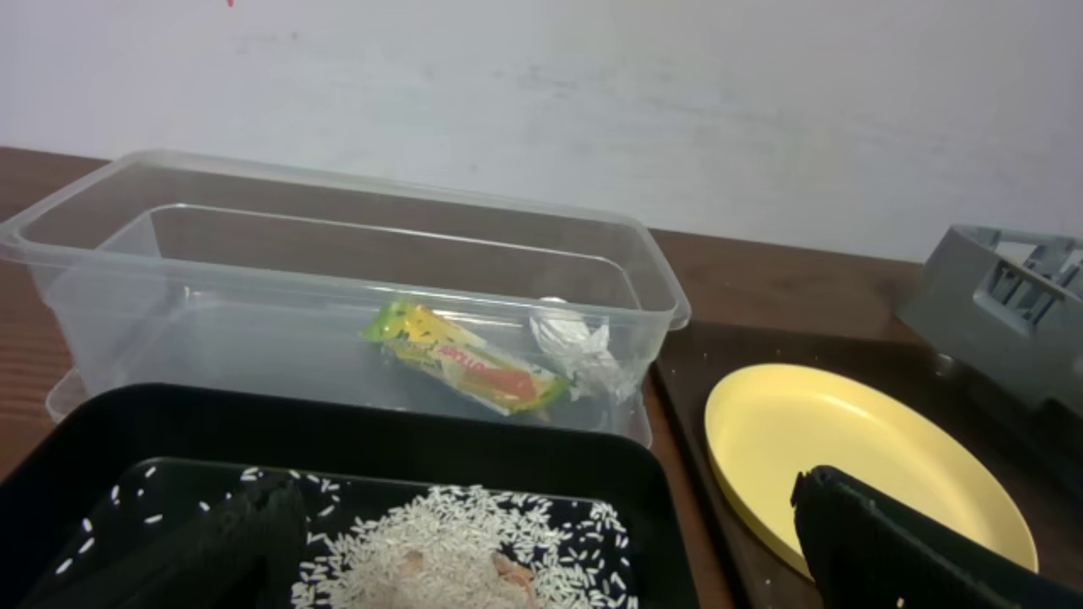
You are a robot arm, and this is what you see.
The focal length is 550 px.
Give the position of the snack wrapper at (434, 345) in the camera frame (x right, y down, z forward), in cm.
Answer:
(-5.5, 2.0, 27.0)
